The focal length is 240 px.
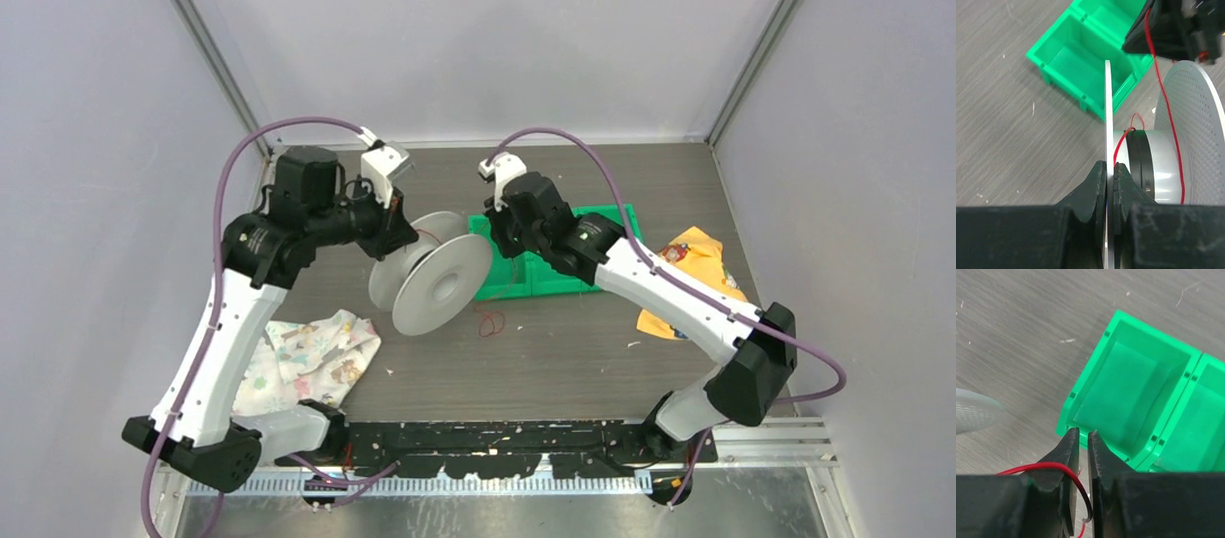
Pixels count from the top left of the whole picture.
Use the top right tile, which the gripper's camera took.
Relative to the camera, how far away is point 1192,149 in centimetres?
16.2

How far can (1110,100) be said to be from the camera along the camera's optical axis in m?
0.146

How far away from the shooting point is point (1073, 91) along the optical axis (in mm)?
411

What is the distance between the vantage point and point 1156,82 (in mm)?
500

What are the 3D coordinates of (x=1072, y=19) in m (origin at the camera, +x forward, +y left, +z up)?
(0.442, 0.032, 0.208)

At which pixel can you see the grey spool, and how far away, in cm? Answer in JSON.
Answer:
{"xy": [1197, 129], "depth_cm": 15.5}

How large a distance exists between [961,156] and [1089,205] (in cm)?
45.3

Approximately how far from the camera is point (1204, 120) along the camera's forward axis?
0.145m

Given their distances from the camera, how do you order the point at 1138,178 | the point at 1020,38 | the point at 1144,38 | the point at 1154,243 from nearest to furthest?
the point at 1154,243
the point at 1138,178
the point at 1144,38
the point at 1020,38

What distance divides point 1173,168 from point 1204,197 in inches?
1.46

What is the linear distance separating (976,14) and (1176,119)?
497 millimetres

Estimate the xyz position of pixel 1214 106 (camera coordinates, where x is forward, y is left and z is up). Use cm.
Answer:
(13.4, -7.2, 1.6)

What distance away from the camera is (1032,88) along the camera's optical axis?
49.0cm

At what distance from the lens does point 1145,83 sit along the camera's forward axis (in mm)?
499

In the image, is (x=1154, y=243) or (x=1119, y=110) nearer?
(x=1154, y=243)

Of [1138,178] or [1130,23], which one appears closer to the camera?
[1138,178]

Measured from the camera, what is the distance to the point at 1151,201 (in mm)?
82

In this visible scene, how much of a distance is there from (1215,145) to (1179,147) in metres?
0.049
